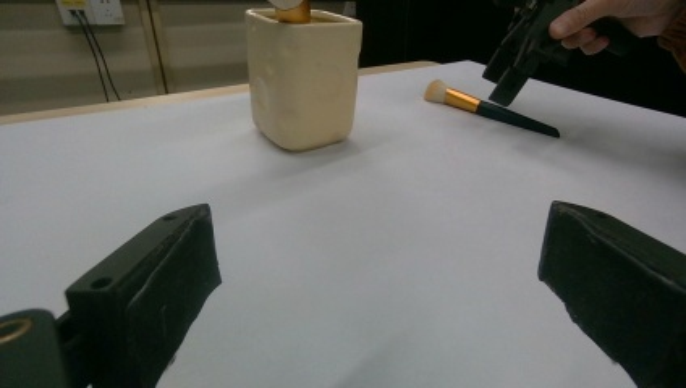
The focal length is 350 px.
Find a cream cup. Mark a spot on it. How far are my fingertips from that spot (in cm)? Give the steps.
Where the fingertips would meet: pixel (373, 217), depth ≈ 11.4 cm
Cream cup: pixel (303, 76), depth ≈ 27.9 cm
Ahead = object depth − fingertip depth = 27.9 − 11.4 = 16.5 cm
Right of the fingertips ≈ -4.1 cm
Down from the fingertips ≈ -10.1 cm
Straight-line distance = √(ahead² + right² + down²) = √(16.5² + (-4.1)² + (-10.1)²) = 19.8 cm
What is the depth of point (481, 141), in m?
0.374
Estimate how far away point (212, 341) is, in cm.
16.1
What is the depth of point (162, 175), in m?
0.276
